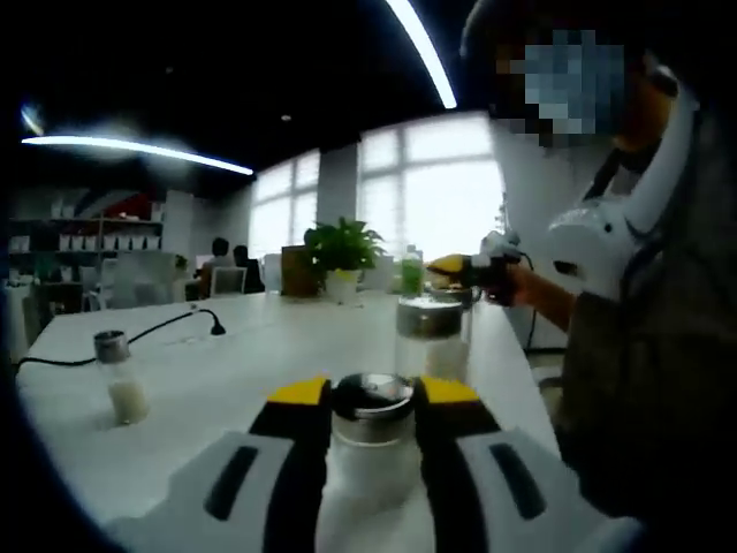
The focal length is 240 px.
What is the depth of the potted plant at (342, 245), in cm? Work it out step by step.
Real size ≈ 31.5 cm
Edge pixels: (320, 278), (359, 221)
Size in pixels = √((359 - 320)² + (278 - 221)²) = 69 px
Depth = focal length × real size / size in pixels = 240 × 31.5 / 69 = 109.6 cm
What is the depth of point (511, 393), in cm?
23.2
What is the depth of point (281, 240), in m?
3.558
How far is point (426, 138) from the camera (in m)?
2.521
